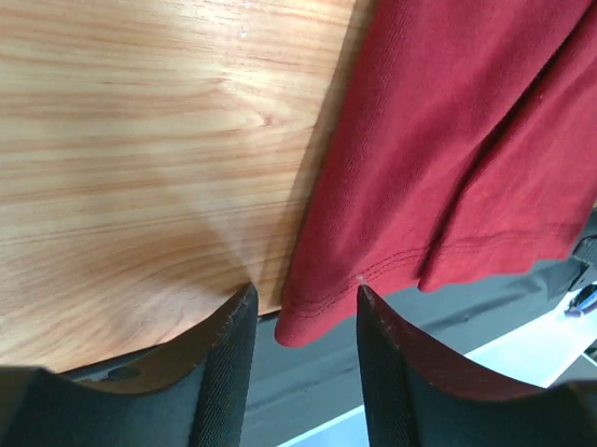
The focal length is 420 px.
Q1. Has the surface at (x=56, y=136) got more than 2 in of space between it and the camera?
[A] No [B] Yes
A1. B

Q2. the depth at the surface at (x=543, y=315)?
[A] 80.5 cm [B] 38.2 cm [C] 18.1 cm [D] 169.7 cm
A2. B

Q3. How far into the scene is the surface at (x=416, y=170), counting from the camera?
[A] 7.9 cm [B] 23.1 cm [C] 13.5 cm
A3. C

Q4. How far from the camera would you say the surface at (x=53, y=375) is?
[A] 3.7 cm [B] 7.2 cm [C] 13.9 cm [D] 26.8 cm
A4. A

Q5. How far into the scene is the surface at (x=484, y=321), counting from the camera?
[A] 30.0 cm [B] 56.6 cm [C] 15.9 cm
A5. A

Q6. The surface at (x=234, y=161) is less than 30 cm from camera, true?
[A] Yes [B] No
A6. A

